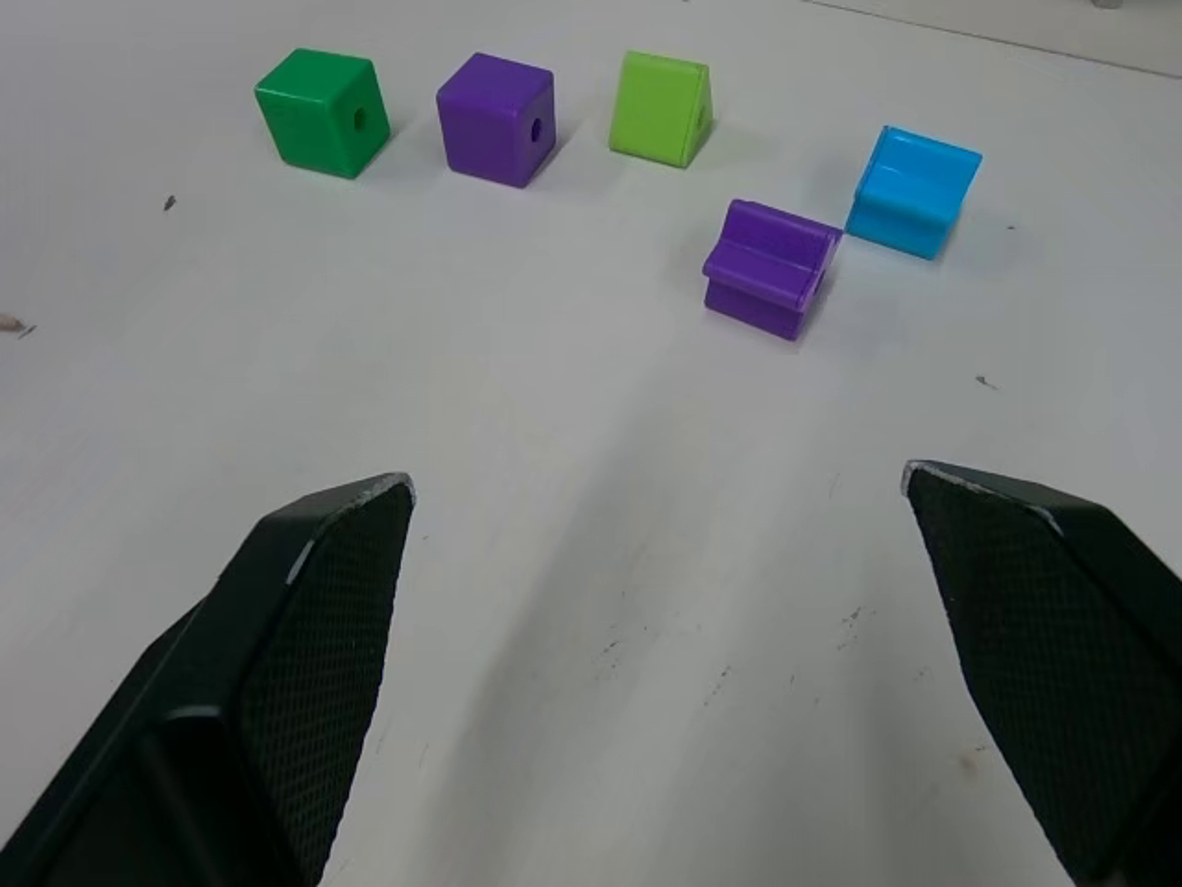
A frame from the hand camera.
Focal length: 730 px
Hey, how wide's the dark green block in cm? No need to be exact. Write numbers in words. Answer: four centimetres
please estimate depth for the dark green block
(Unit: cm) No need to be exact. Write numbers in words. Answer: twenty-two centimetres
